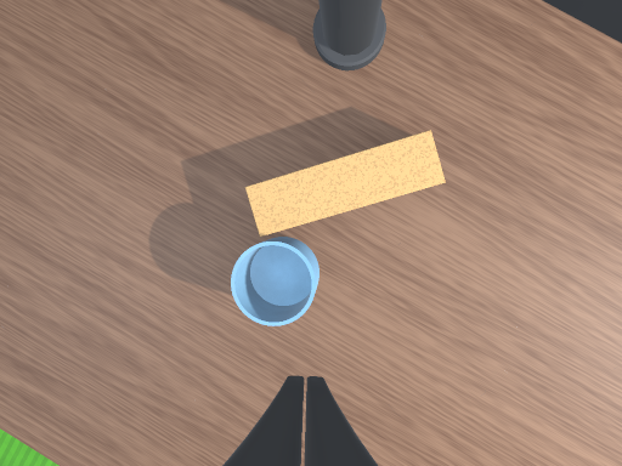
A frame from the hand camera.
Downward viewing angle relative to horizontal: 84°
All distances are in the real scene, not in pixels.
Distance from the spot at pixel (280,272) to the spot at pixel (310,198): 12.1 cm
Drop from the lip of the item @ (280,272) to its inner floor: 7.4 cm
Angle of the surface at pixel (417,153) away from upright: 90°
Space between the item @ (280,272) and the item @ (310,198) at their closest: 0.7 cm
